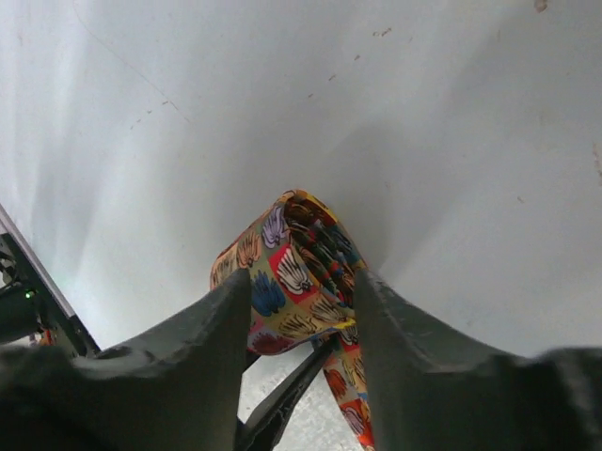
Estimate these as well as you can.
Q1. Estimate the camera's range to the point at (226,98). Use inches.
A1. 9.1 inches

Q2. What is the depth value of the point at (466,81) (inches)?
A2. 6.1 inches

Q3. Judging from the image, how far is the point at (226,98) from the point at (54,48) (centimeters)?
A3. 20.2 centimeters

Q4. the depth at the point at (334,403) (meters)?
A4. 0.245 meters

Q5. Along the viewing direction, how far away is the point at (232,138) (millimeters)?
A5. 237 millimeters

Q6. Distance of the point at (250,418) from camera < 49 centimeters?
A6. yes

